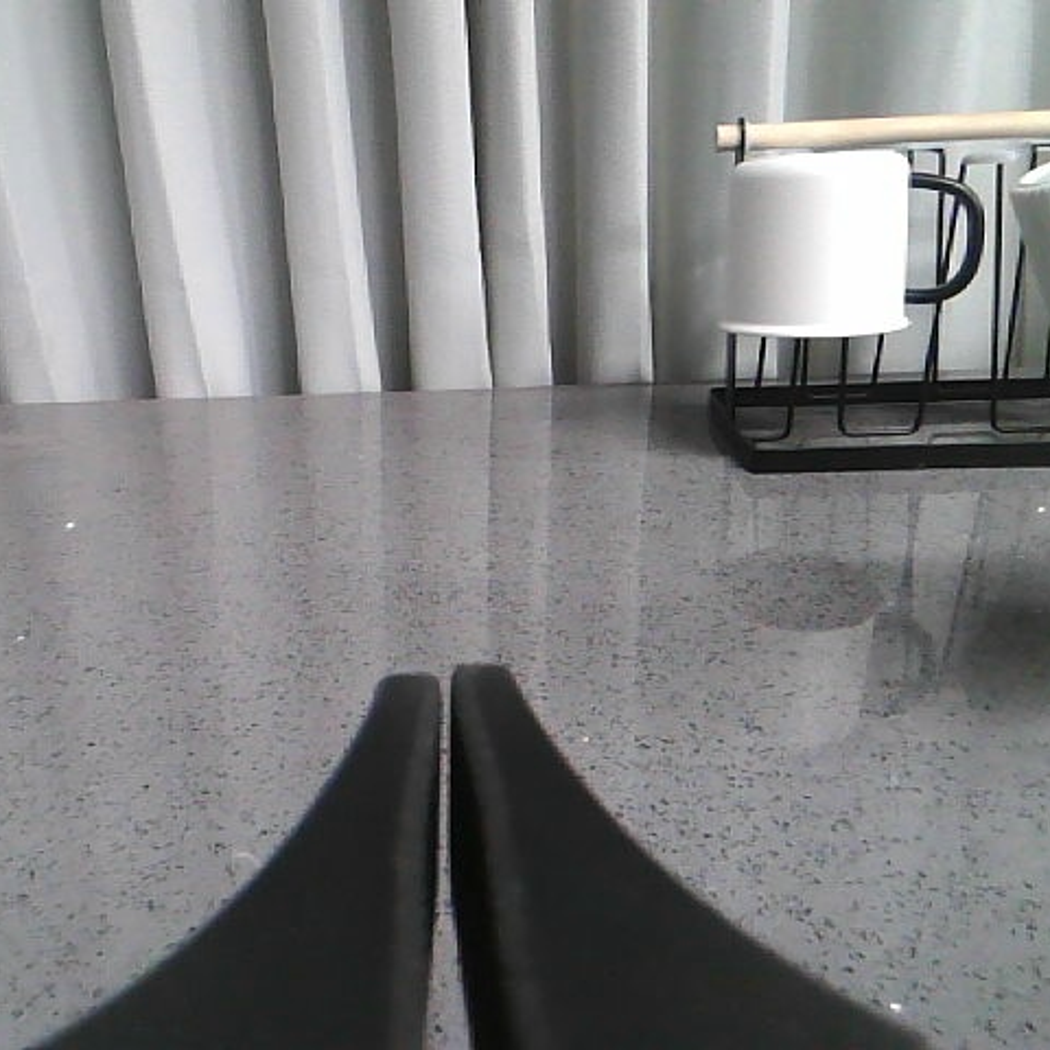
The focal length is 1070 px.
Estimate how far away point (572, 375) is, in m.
0.801
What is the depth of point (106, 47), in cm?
72.9
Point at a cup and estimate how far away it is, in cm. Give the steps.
Pixel: (817, 219)
Endpoints: (727, 243), (981, 243)
Size in the image = 981 - 727 = 254 px
Real size: about 12.4 cm
Distance = focal length * real size / size in the image = 1070 * 12.4 / 254 = 52.2 cm
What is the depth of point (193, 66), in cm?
73.1
